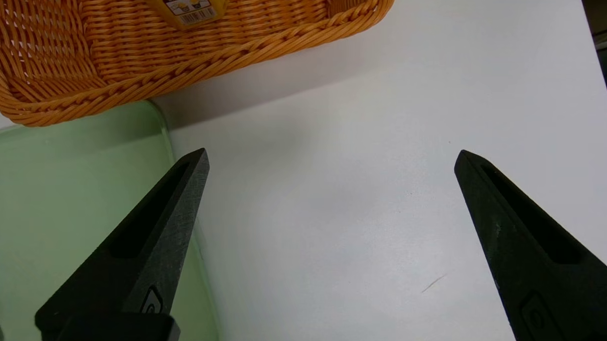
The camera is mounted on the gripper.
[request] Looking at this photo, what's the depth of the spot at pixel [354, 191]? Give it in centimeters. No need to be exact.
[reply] 30
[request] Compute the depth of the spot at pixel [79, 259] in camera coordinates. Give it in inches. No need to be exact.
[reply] 12
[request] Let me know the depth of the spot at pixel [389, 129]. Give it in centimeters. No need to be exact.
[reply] 30
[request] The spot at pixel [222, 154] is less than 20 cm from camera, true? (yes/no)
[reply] No
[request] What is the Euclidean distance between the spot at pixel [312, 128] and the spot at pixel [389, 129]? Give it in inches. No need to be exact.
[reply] 3
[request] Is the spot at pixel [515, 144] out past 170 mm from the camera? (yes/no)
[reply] Yes
